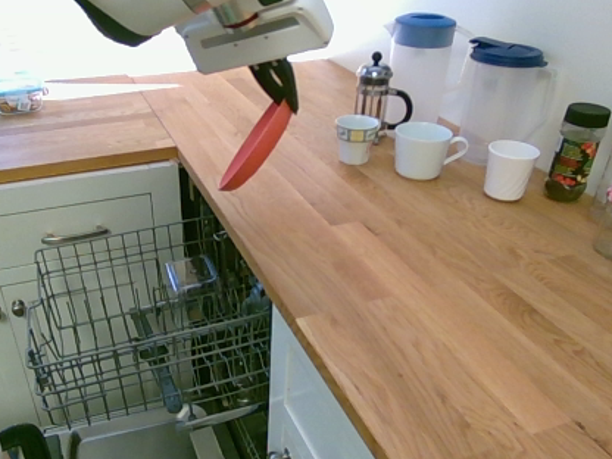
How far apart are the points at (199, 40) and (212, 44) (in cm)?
1.8
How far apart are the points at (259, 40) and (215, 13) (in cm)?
7.0
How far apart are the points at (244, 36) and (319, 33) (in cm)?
10.0
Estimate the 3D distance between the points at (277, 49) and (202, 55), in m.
0.109
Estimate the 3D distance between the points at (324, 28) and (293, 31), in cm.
3.9
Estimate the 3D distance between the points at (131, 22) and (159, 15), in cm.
3.1
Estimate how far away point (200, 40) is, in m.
0.754
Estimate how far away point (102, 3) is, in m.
0.566
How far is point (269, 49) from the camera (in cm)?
72.9
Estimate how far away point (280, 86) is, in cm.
78.3
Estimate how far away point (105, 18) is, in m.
0.583
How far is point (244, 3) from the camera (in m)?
0.662
